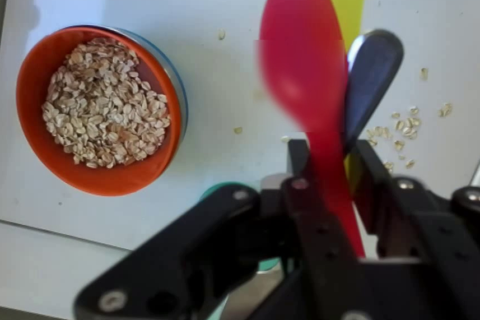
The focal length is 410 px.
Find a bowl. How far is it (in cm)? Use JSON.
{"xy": [117, 181], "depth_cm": 31.1}
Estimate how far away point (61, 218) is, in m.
0.38
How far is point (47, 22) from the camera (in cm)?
33.7
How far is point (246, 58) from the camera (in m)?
0.35
